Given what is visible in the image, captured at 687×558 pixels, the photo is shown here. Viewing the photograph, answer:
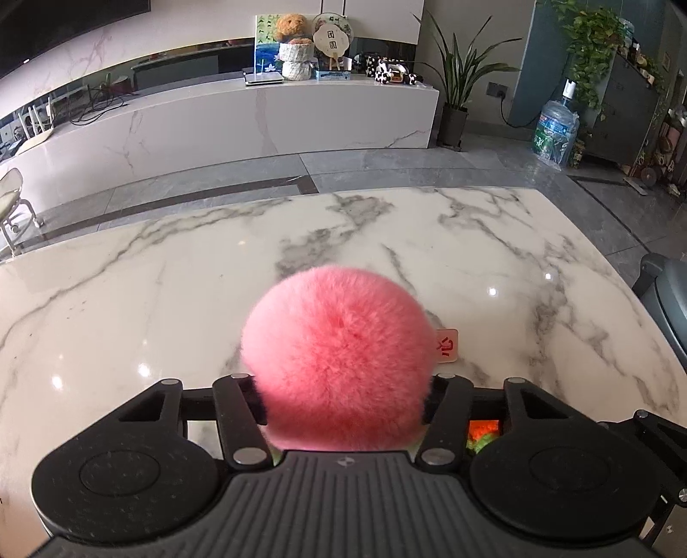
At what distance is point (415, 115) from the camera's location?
124.6cm

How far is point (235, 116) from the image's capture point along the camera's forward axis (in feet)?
3.34

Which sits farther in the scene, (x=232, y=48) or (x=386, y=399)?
(x=232, y=48)

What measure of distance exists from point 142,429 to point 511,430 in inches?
3.51

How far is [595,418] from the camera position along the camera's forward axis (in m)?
0.15

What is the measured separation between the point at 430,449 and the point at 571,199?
1759mm

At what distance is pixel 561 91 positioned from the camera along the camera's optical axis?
5.084ft

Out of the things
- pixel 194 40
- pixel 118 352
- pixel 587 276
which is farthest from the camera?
pixel 194 40

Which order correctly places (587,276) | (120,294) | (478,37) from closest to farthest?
(120,294), (587,276), (478,37)

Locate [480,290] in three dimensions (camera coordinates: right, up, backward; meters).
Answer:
(0.098, -0.003, -0.219)

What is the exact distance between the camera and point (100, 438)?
52 millimetres

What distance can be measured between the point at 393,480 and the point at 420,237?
0.730 feet

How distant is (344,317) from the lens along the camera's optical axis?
0.328ft

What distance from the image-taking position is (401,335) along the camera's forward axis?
0.10 meters

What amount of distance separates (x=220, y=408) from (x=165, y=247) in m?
0.19

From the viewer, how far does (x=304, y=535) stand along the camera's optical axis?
0.123 ft

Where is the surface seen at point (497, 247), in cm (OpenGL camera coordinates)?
(13.3, 3.5, -25.7)

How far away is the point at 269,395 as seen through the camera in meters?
0.10

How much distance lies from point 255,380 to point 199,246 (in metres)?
0.16

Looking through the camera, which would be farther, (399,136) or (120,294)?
(399,136)

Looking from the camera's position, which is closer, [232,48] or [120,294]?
[120,294]

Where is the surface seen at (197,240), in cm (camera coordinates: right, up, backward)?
(-11.6, 3.6, -23.0)

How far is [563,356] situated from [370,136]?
1290 millimetres
